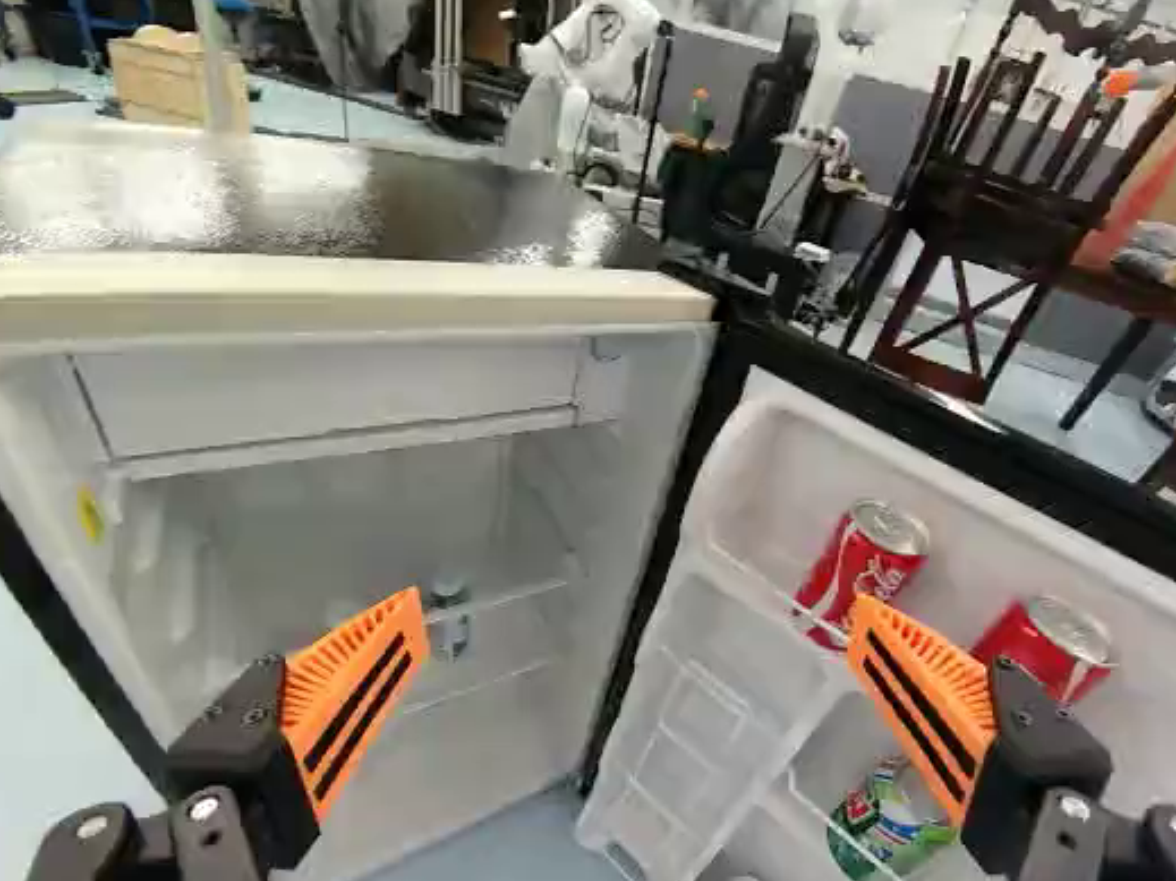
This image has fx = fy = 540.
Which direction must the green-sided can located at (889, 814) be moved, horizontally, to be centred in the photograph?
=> left
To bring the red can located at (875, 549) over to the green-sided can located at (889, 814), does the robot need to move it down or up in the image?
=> down
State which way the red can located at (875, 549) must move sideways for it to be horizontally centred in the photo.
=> left
